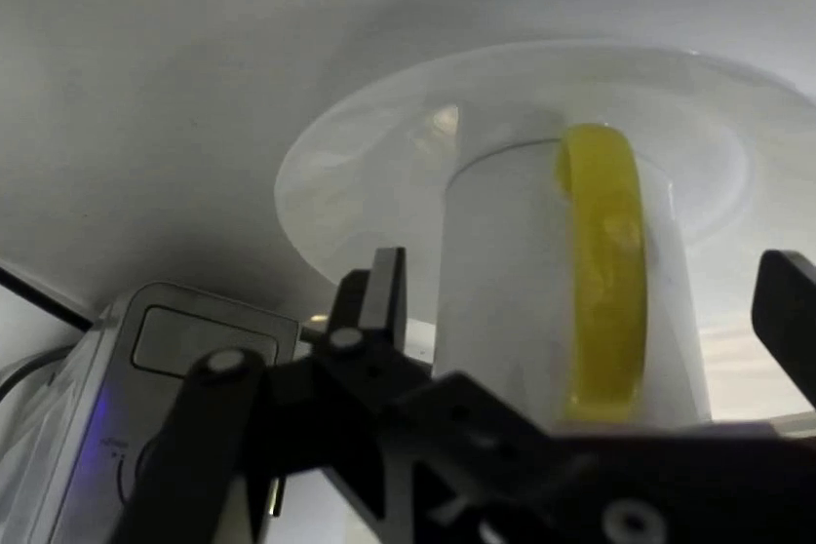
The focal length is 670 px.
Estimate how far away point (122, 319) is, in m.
0.274
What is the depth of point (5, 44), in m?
0.190
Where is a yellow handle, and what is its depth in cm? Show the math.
Pixel: (597, 172)
Edge pixels: (573, 273), (646, 271)
Apparent size = √((646 − 573)² + (273 − 271)²) = 73 px
Physical size ≈ 1.7 cm
Distance from the camera = focal length × physical size ÷ apparent size = 670 × 1.7 ÷ 73 = 15.6 cm
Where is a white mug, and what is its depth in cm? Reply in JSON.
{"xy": [566, 316], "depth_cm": 17.0}
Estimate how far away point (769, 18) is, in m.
0.165
